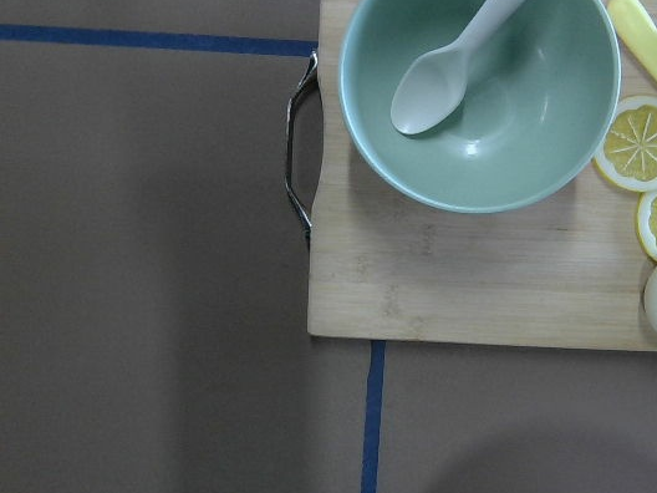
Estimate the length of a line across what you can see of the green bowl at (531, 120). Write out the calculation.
Real size ≈ 13.5 cm
Edges: (355, 13), (602, 137)
Size in pixels = √((602 - 355)² + (137 - 13)²) = 276 px
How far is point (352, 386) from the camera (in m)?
0.363
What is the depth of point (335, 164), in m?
0.351
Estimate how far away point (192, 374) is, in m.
0.364
